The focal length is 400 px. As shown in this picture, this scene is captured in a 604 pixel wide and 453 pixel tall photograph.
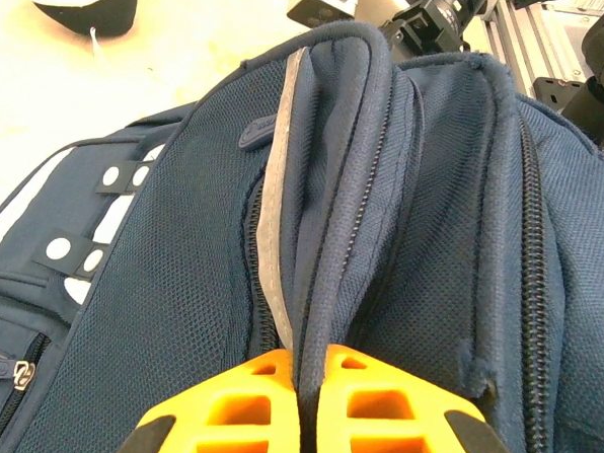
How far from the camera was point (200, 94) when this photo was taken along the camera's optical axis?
1.544ft

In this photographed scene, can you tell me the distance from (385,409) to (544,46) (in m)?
0.680

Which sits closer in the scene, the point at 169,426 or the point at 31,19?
the point at 169,426

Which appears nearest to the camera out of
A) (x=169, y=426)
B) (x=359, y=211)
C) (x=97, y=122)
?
(x=169, y=426)

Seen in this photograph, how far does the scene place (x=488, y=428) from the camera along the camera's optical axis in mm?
59

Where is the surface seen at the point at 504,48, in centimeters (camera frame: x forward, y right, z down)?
(58.1, 30.3, -26.7)

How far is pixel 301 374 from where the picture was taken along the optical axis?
73 millimetres

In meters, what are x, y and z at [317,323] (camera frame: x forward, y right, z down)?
(0.078, 0.003, 0.019)

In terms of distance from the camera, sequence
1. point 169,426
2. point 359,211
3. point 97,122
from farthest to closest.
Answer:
point 97,122 > point 359,211 > point 169,426

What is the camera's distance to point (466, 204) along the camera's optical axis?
0.105m

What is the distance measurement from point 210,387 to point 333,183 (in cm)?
5.1

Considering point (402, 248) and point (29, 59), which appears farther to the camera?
point (29, 59)

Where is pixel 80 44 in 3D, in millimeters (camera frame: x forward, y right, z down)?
(505, -288, -237)

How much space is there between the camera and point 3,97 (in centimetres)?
44.4

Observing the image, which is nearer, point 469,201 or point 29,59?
point 469,201

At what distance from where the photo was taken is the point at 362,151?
9.7 centimetres

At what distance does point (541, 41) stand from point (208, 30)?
49.3cm

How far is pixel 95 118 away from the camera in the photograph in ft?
1.438

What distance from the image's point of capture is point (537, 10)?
62.7 centimetres

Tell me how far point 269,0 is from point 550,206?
1.971ft

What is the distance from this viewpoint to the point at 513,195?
0.103m

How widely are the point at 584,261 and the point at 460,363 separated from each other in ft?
0.154

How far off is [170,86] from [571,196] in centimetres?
46.2
